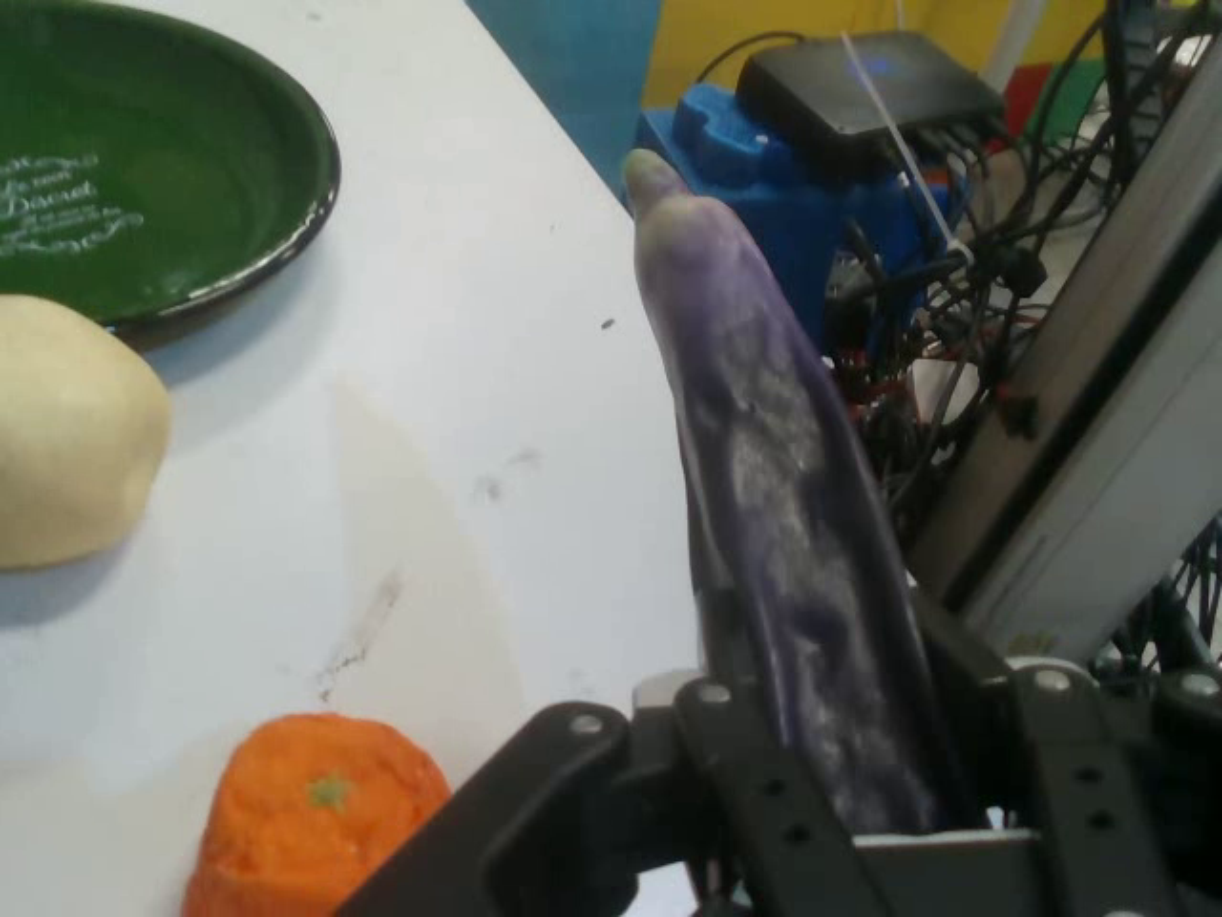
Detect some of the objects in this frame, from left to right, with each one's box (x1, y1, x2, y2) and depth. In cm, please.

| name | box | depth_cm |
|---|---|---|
| green plate | [0, 0, 340, 344] | 47.3 |
| beige round object | [0, 296, 170, 567] | 30.6 |
| blue plastic container | [638, 84, 936, 348] | 106.4 |
| black router box | [735, 31, 1004, 178] | 103.3 |

